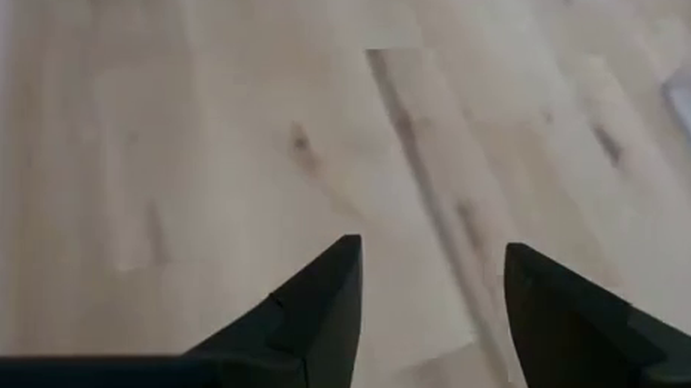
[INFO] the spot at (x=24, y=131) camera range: 0.208 metres.
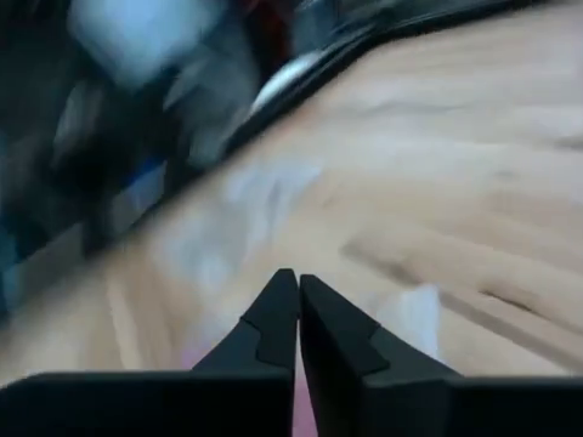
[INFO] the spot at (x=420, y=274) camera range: 0.230 metres.
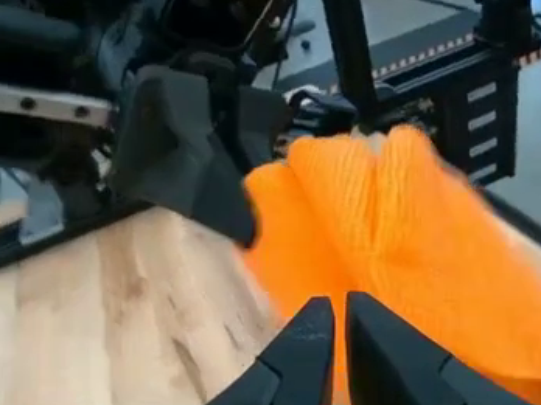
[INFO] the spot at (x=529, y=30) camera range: 0.673 metres.
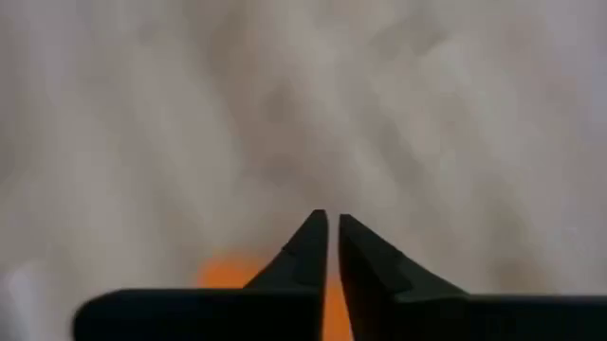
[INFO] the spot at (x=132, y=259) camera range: 0.214 metres.
